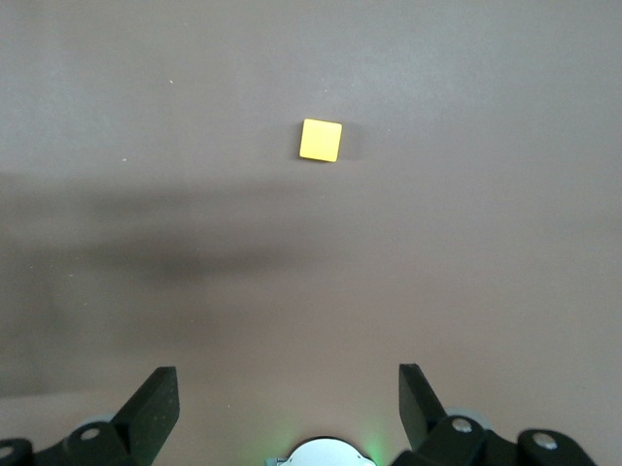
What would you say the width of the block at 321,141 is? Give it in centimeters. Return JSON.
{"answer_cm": 5.5}

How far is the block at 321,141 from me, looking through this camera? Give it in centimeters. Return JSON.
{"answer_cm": 51.1}

